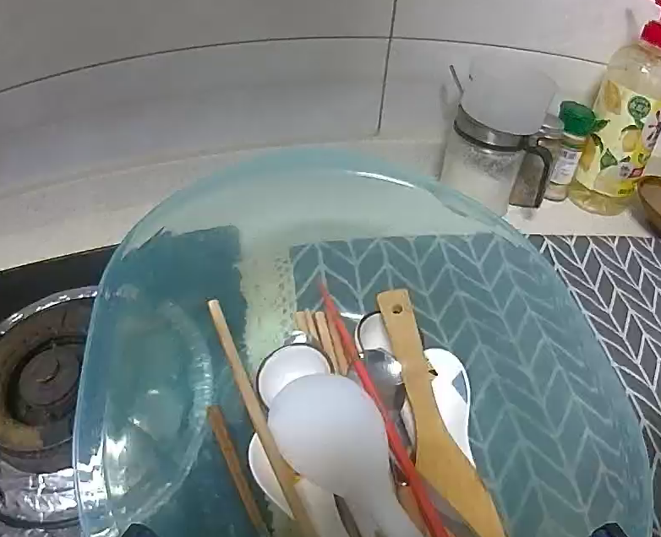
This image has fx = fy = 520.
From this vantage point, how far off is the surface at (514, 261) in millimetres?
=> 320
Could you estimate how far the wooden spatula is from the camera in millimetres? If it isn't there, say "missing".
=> 294
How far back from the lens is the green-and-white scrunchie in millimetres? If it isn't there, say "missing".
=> missing
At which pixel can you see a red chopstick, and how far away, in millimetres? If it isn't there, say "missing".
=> (392, 441), 285 mm
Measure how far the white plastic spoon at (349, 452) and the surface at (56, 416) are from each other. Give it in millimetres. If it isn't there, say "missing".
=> 189
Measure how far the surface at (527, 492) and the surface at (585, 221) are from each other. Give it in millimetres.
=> 357
